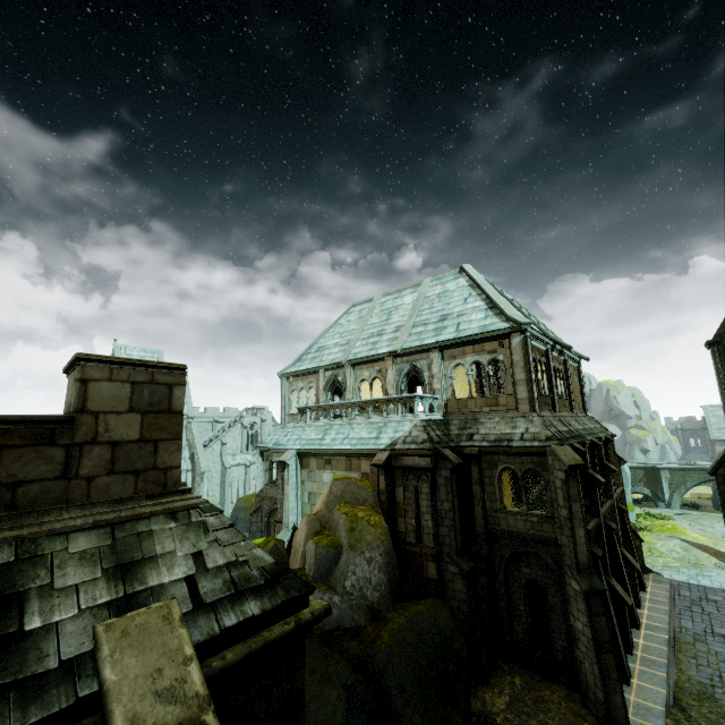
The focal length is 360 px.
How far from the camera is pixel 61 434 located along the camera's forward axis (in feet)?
14.6

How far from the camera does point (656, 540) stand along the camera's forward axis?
1155 inches

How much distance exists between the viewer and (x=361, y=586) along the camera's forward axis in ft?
43.1

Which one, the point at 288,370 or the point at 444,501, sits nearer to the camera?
the point at 444,501

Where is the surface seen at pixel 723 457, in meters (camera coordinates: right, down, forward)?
(17.57, 4.61, 17.66)

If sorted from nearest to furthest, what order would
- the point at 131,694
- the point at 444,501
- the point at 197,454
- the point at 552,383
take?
the point at 131,694 < the point at 444,501 < the point at 552,383 < the point at 197,454

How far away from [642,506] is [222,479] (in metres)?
52.5

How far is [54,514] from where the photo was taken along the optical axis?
426 cm

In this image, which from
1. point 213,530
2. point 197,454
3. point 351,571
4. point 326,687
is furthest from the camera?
point 197,454

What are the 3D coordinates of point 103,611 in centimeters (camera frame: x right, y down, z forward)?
(-276, 265, 386)

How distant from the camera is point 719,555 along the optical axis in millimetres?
27547

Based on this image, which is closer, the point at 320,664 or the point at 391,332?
the point at 320,664

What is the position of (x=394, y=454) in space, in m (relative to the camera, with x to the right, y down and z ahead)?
(1.51, 4.33, 17.00)

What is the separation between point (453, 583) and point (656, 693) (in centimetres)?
793

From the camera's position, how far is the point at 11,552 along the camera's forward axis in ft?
12.3

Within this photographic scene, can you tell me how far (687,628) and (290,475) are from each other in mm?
21686

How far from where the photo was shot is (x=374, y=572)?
13211 mm

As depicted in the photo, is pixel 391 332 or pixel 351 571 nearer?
pixel 351 571

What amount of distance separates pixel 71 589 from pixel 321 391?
71.4 ft

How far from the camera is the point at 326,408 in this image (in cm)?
2198

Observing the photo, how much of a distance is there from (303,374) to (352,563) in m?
15.9

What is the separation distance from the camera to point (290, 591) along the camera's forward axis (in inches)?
202

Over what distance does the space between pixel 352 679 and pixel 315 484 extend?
1014cm
